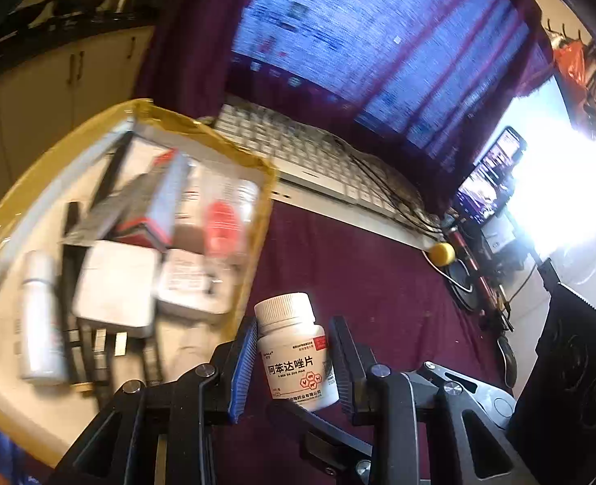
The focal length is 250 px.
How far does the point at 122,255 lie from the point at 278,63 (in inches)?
12.19

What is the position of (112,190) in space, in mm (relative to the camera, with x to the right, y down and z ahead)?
(-156, -47, 166)

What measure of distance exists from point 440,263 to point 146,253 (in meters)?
0.42

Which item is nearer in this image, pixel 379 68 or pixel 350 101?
pixel 379 68

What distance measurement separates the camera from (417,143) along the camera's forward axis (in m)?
0.37

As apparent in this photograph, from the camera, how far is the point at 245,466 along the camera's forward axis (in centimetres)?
11.0

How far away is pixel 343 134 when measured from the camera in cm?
35.9

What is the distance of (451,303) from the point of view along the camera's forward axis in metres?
0.34

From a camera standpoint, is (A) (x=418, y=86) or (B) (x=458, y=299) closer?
(A) (x=418, y=86)

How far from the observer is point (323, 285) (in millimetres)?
238

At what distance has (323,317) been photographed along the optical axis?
0.21 metres

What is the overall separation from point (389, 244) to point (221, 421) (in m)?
0.33

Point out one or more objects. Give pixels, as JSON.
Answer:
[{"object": "red band", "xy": [223, 230]}]

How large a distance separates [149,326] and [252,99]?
0.954 ft

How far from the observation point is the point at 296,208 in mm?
289

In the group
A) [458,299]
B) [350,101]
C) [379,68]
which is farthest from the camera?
[458,299]

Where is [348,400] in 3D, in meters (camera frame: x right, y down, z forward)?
(0.017, 0.052, 0.070)

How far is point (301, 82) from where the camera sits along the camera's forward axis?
292 millimetres
